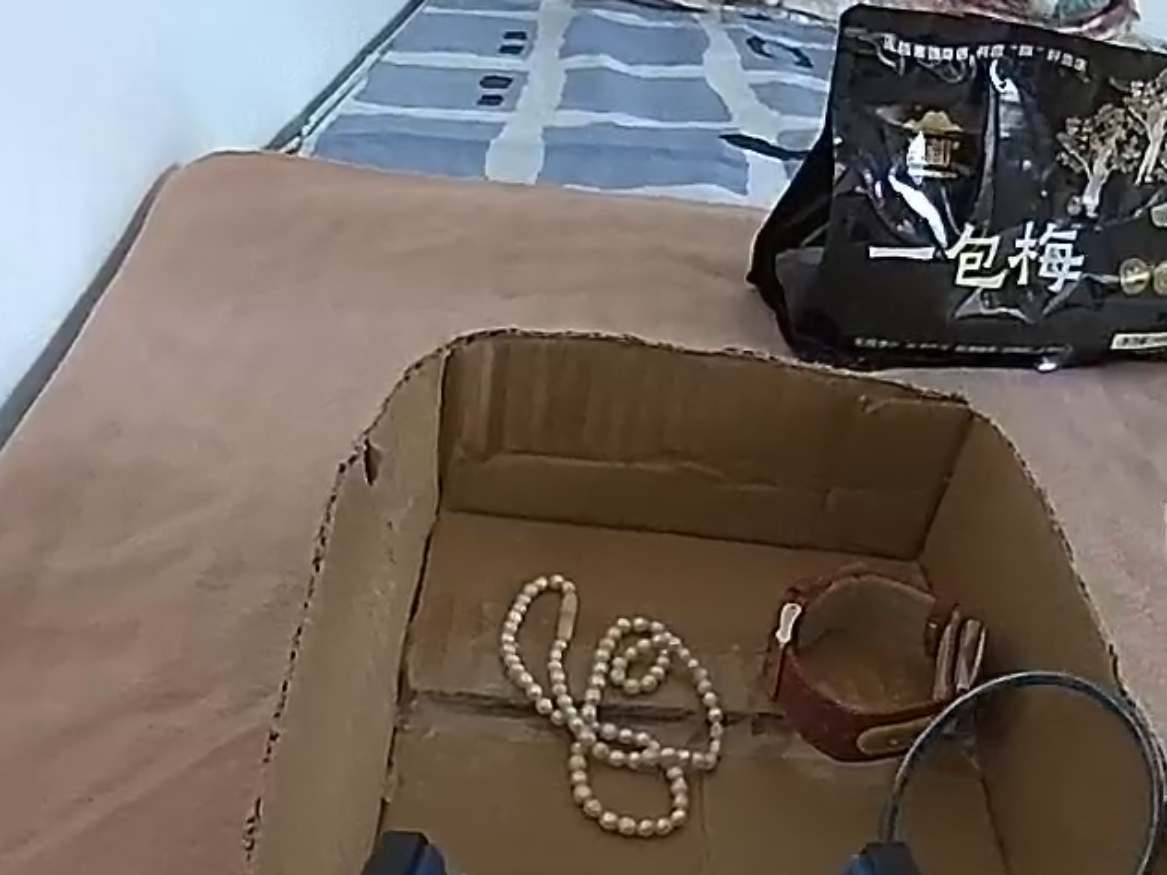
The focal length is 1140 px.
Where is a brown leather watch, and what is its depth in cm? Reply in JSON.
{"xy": [839, 626], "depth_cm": 31.8}
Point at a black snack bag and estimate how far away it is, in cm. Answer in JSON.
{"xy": [1003, 194], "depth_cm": 43.8}
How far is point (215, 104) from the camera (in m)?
0.567
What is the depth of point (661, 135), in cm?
69.3
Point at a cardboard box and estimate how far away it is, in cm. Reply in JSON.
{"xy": [685, 486], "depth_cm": 34.5}
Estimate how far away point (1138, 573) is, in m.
0.376
